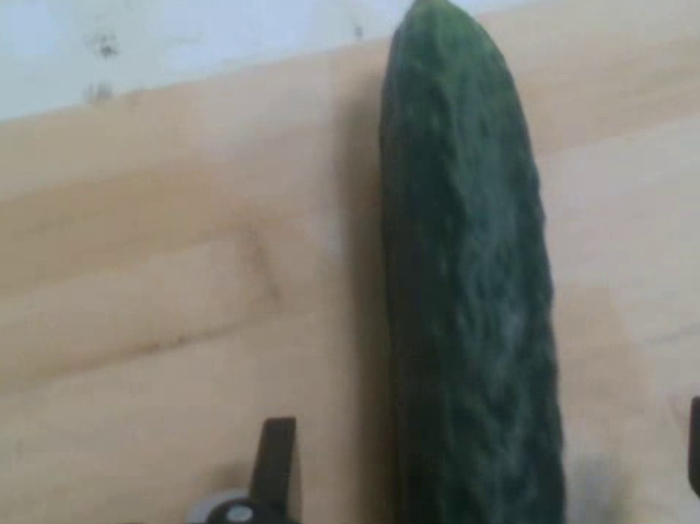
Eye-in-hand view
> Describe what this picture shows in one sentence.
A dark green cucumber lies on a pale wooden surface, with dark gripper parts showing at the lower edges of the view.
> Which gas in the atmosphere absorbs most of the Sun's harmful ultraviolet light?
Ozone
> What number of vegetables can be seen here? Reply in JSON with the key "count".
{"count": 1}
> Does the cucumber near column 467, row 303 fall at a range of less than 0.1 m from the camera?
No.
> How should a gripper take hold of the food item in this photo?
Grip it gently across its narrow width, so that its skin isn't bruised.
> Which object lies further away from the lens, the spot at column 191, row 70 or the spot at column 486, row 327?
spot at column 191, row 70
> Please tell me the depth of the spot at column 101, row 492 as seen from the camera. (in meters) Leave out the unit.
0.204
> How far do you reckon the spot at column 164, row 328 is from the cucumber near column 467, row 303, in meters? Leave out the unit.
0.077
